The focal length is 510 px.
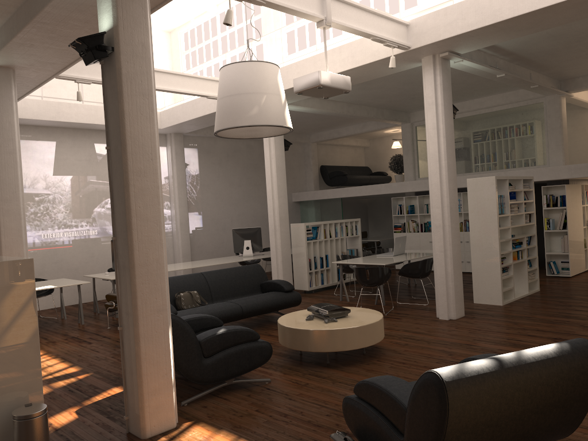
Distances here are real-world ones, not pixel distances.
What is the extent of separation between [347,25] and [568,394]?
6083 mm

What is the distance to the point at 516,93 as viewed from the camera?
14.8 metres

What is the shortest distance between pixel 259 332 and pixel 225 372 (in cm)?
336

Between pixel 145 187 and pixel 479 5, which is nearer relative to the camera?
pixel 145 187

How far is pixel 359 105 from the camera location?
50.6ft

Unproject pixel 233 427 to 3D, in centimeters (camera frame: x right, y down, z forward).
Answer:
(-63, 218, 535)

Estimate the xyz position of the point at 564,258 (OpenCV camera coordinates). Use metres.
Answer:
(7.41, 1.05, 13.94)

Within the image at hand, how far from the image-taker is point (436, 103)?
9564mm

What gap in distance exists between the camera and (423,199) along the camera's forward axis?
55.7ft

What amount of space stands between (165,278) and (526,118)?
12875mm

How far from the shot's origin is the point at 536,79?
12.7 meters

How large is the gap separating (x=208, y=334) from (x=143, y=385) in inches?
47.0

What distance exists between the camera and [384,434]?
3888 millimetres

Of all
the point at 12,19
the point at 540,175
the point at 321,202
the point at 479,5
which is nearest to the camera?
the point at 12,19

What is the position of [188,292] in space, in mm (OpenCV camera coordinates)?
(-1986, 1351, 9546)

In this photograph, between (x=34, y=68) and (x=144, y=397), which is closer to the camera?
(x=144, y=397)

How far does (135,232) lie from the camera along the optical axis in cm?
518

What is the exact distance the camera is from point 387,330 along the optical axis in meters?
9.11

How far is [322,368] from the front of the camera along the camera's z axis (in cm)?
714

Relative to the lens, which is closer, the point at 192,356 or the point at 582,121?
the point at 192,356

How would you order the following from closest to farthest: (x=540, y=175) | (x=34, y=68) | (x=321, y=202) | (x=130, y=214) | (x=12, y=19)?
(x=130, y=214) → (x=12, y=19) → (x=34, y=68) → (x=540, y=175) → (x=321, y=202)

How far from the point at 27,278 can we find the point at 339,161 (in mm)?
18201

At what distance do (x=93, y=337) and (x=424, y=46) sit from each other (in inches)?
327
